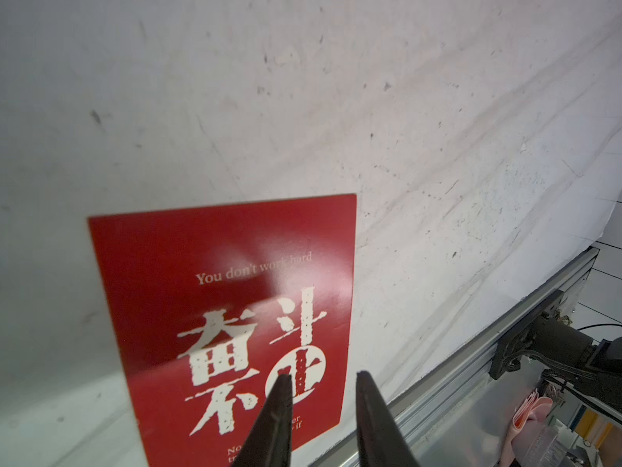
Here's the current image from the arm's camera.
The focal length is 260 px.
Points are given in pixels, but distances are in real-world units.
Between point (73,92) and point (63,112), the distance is 0.5 cm.
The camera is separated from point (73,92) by 6.5 cm.
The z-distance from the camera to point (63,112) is 6.6 cm.
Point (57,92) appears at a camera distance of 6.4 cm.
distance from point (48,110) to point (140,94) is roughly 2.0 cm
